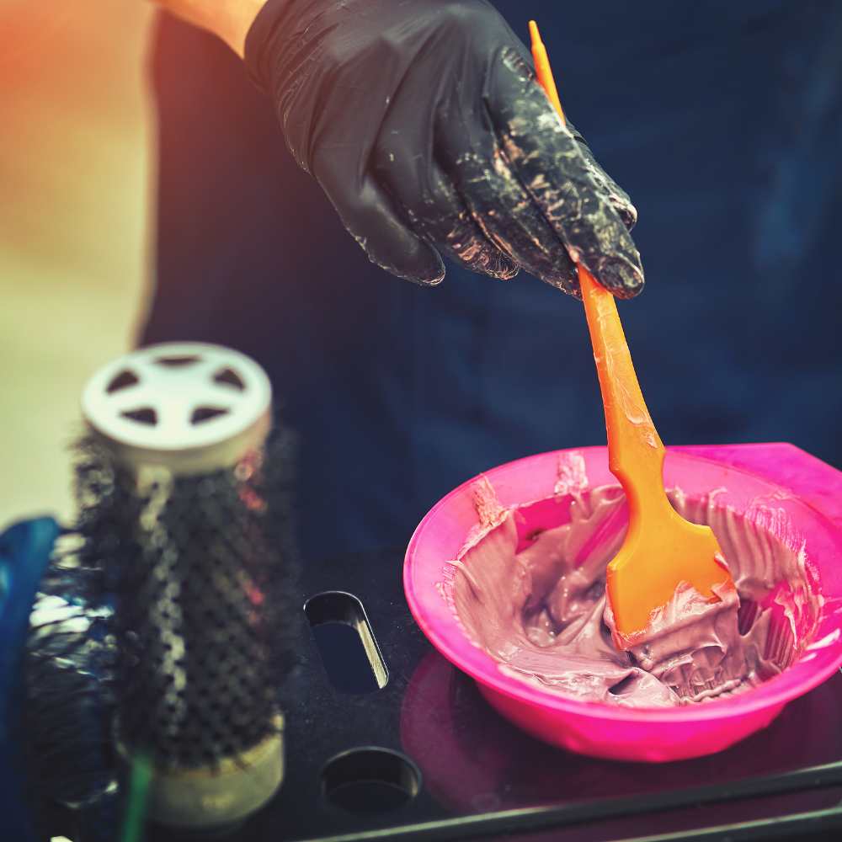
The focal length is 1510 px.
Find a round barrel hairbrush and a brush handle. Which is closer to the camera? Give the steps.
Round barrel hairbrush: at (189, 575), depth ~ 35.7 cm
Brush handle: at (613, 364), depth ~ 47.3 cm
Depths: 35.7 < 47.3
Closer: round barrel hairbrush
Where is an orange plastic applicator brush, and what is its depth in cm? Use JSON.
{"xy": [638, 466], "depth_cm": 48.1}
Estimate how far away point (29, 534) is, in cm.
36.9
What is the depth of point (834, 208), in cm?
60.9
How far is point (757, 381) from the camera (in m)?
0.632
